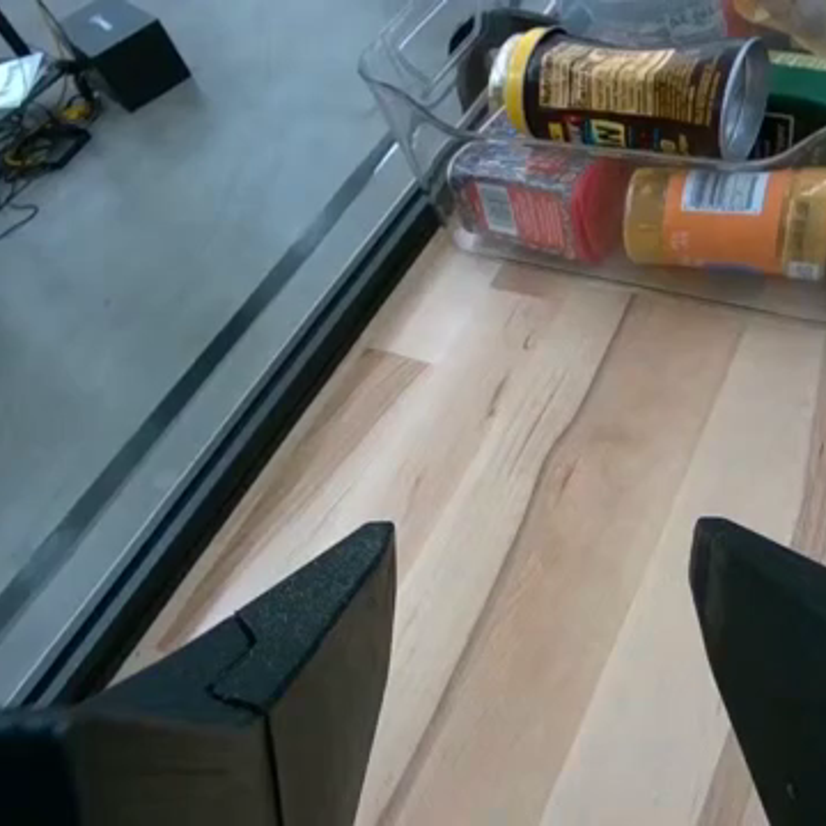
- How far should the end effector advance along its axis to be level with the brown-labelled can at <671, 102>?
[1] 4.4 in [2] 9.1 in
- 2
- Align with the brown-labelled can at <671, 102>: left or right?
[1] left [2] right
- 2
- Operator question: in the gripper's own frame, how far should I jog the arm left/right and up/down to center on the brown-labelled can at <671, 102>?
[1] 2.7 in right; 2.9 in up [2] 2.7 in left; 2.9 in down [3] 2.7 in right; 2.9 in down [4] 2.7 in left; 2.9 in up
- 1
